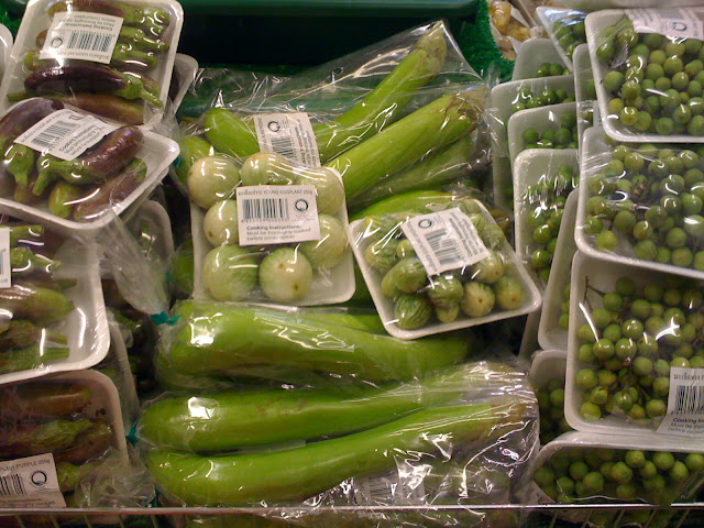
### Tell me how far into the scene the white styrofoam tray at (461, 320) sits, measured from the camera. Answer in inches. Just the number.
26.2

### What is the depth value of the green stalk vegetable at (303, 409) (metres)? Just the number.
0.641

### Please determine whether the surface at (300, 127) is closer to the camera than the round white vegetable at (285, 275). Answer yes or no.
no

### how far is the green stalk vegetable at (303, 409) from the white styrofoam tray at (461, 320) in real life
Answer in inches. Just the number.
5.3

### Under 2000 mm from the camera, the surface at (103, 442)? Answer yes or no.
yes

